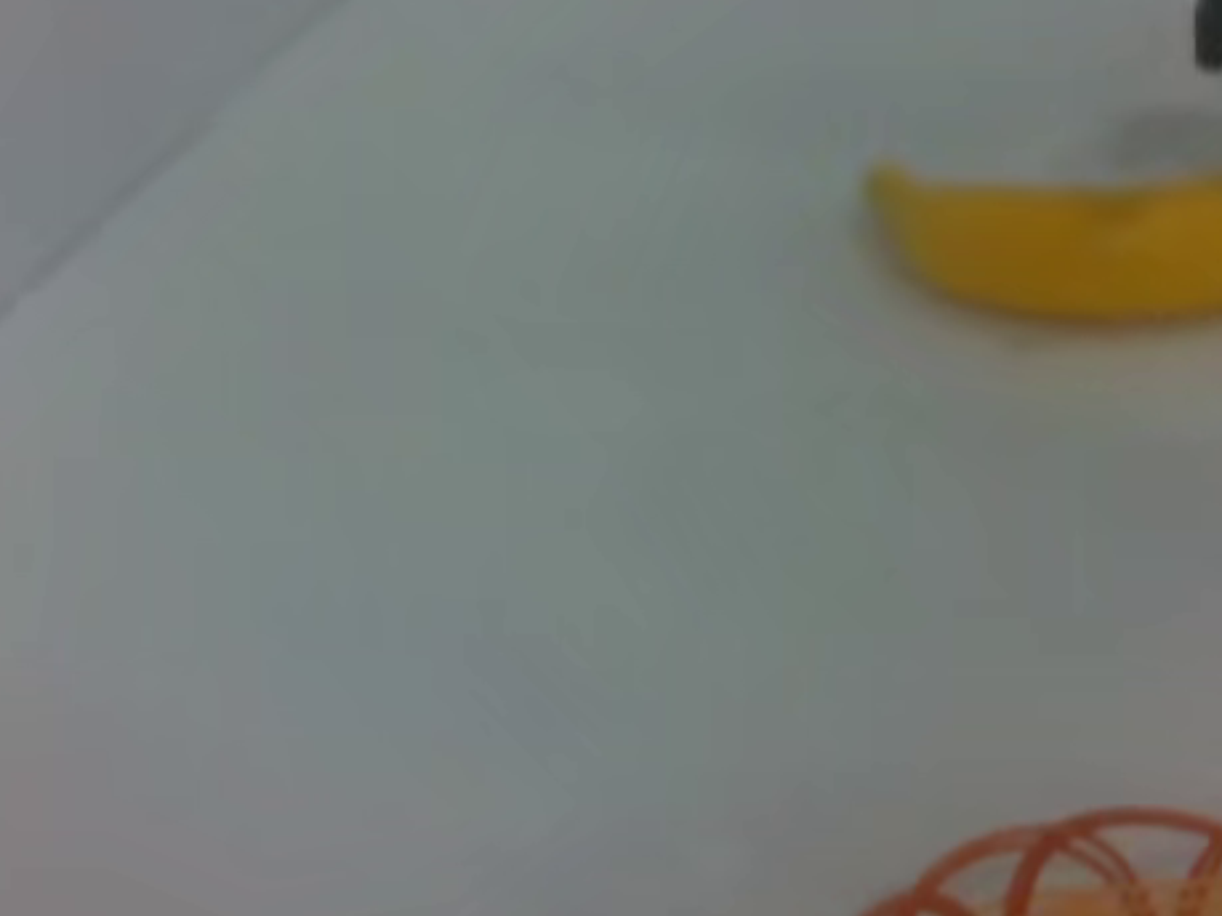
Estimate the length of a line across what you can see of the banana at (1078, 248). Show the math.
True size: about 3.8 cm
Edge pixels: (1078, 186), (1079, 322)
Size in the image = sqrt((1079 - 1078)^2 + (322 - 186)^2) = 136 px
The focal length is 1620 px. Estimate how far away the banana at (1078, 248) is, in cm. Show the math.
Depth = focal length * true size / size in the image = 1620 * 3.8 / 136 = 45.3 cm
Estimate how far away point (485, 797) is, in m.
0.366
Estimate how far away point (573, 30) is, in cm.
62.6
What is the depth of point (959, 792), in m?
0.350
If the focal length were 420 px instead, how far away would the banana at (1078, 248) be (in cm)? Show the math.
Depth = focal length * true size / size in the image = 420 * 3.8 / 136 = 11.7 cm
